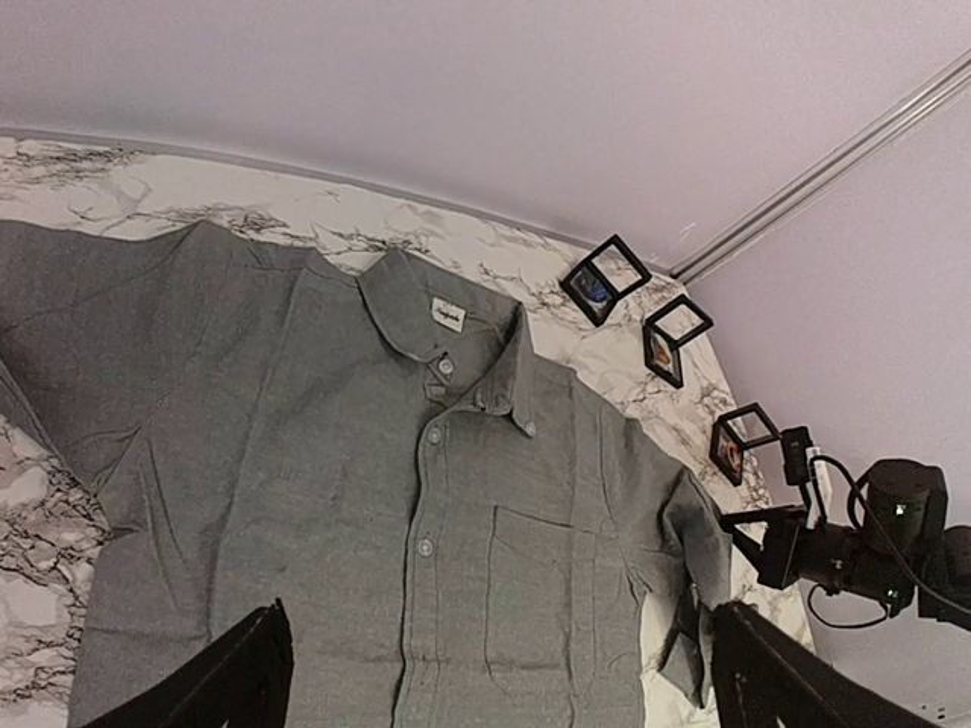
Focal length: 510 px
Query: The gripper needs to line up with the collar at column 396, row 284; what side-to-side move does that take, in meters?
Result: 0.083 m left, roughly.
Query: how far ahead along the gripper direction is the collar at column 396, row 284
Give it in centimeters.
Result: The collar at column 396, row 284 is 34.1 cm ahead.
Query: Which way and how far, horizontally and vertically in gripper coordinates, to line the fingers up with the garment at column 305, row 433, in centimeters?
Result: It's 12.9 cm left and 8.4 cm down.
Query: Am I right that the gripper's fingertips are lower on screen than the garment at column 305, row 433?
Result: Yes.
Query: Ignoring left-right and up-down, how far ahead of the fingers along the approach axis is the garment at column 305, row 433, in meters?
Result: Looks like 0.217 m.
